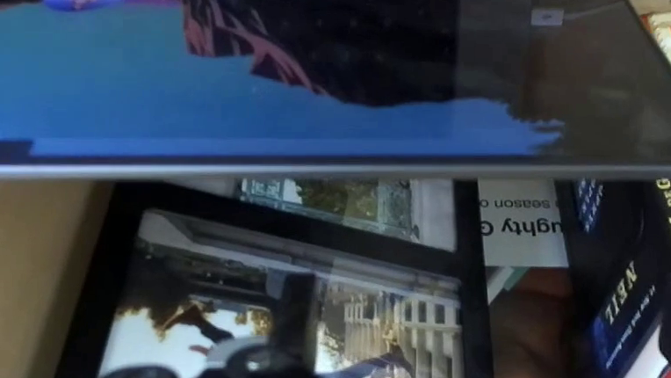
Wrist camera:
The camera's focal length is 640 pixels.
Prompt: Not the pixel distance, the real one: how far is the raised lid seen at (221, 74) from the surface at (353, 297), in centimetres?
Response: 16.9 centimetres

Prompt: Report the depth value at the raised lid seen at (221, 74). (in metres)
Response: 0.178 metres

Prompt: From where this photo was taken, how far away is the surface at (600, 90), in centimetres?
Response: 16.4 centimetres

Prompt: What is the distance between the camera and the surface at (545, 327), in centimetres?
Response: 40.5 centimetres

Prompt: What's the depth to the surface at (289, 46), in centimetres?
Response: 18.9 centimetres

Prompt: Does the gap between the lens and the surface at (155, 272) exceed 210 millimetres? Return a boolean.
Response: true

